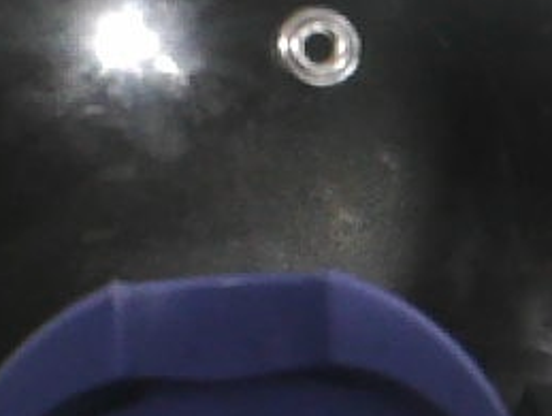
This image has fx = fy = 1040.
**Question:** Camera-to-point [374, 408] range? Round it.
**Answer:** 4in.

**Question:** Please tell me the depth of point [186, 126] as seen from the camera. Round it.
**Answer:** 9in.

**Question:** distance from camera to point [9, 374]? Round it.
**Answer:** 4in.

**Question:** In three-dimensional space, how far apart are point [374, 408] and point [126, 231]? Round it.
**Answer:** 5in.

**Question:** Compute the depth of point [344, 344] in camera coordinates. Round it.
**Answer:** 4in.

**Question:** Depth of point [190, 109] from the viewer? Round it.
**Answer:** 9in.

